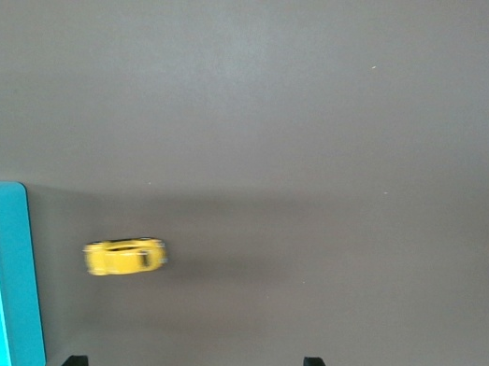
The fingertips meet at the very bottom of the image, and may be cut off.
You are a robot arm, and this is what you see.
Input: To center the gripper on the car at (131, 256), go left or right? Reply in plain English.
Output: With the gripper as reference, the car at (131, 256) sits to the left.
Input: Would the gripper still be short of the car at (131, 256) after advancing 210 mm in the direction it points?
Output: Yes
